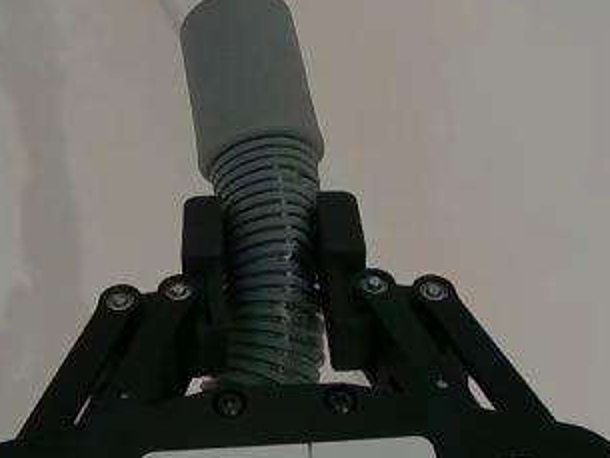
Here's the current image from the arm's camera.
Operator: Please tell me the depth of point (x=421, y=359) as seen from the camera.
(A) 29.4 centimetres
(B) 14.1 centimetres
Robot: (B)
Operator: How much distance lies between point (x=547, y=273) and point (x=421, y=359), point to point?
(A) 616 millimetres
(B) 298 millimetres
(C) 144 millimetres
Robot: (B)
